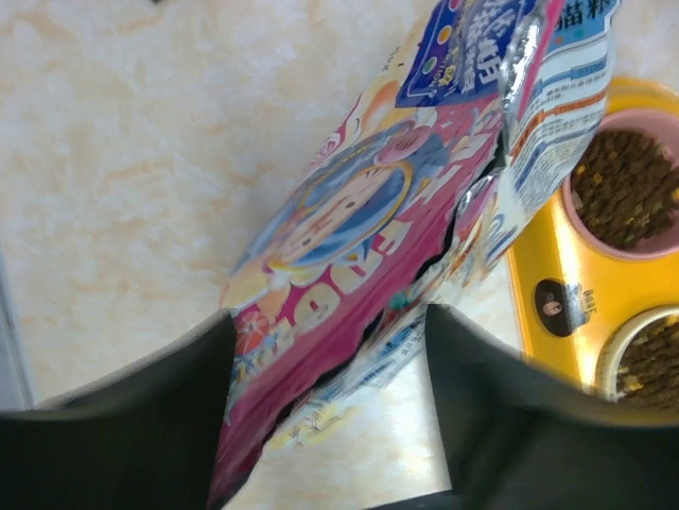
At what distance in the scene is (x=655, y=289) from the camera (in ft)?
1.275

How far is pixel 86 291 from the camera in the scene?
45.1 cm

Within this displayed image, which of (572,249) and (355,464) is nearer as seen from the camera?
(572,249)

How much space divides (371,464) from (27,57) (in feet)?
1.738

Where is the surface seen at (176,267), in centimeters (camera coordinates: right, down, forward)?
(-16.0, 1.2, 44.8)

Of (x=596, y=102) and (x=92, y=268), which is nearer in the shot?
(x=596, y=102)

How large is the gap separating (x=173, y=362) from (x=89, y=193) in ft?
1.390

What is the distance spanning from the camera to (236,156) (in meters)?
0.447

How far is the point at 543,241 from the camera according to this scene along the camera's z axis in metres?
0.399

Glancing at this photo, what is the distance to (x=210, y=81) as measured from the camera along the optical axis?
17.66 inches

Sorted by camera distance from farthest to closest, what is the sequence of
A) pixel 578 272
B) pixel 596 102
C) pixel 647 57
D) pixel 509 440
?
pixel 647 57
pixel 578 272
pixel 596 102
pixel 509 440

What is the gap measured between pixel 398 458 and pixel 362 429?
0.144ft

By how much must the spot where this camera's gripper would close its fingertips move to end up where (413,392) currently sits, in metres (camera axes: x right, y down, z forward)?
(0.071, 0.112, 0.289)

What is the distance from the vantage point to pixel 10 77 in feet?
1.497

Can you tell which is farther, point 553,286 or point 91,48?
point 91,48

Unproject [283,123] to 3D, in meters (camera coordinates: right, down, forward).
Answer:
(-0.054, -0.127, 0.445)

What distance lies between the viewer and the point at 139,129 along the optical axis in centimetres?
45.1

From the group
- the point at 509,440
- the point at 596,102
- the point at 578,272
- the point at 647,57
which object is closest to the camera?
the point at 509,440

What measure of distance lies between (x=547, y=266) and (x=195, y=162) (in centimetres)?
34.2

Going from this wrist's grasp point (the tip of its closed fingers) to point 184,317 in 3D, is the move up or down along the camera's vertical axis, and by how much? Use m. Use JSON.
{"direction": "down", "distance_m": 0.041}

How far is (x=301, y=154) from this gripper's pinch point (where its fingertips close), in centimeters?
32.0

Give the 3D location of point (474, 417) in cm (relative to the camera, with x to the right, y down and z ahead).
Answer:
(2.6, 3.1, 8.7)

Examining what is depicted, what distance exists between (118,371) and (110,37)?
0.332 metres

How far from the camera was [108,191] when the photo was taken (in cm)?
45.1

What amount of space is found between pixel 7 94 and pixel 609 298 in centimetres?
60.4

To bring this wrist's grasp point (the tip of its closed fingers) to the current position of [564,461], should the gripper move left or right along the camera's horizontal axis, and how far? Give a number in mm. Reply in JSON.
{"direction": "right", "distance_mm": 28}

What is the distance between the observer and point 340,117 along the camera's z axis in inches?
17.44
